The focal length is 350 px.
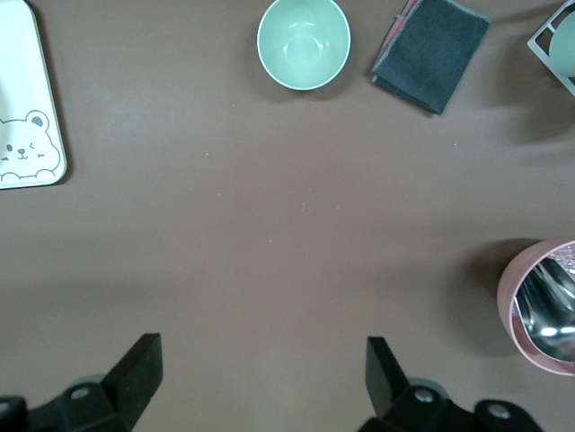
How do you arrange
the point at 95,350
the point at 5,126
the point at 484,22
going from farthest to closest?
the point at 95,350, the point at 5,126, the point at 484,22

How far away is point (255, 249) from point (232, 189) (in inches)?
3.94

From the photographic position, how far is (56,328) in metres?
0.577

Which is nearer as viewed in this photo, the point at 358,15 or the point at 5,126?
the point at 358,15

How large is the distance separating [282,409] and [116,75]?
0.594 meters

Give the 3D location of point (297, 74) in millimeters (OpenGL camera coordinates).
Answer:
(11, 203, -493)

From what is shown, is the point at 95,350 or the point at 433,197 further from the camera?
the point at 95,350

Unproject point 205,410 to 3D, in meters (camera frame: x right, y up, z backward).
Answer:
(-0.146, -0.333, -0.594)

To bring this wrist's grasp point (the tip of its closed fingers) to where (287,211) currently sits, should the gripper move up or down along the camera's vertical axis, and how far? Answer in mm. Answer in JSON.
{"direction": "up", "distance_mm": 69}

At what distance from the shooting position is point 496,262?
536 millimetres

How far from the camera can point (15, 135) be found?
1.713 feet

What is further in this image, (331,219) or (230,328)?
(230,328)

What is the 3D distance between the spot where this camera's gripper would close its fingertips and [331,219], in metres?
0.382

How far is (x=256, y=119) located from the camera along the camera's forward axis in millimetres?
512

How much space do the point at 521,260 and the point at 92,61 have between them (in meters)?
0.677

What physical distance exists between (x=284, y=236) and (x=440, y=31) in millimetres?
364

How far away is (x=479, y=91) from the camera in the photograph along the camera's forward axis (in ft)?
1.630

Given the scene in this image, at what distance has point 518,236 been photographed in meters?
0.529

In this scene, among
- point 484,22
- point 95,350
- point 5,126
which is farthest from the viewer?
point 95,350

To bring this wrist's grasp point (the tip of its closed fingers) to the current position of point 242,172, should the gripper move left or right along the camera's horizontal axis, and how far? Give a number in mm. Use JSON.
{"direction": "left", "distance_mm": 61}

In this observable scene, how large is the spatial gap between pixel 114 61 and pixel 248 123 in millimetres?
215

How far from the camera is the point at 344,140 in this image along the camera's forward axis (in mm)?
514

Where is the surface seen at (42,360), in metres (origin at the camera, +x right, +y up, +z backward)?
(-0.422, -0.244, -0.588)

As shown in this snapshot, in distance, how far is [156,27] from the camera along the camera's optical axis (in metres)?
0.494

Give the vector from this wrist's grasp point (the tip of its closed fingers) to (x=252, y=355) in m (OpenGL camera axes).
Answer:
(-0.050, -0.168, -0.410)

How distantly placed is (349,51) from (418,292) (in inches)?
14.91

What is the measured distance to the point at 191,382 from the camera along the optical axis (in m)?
0.587
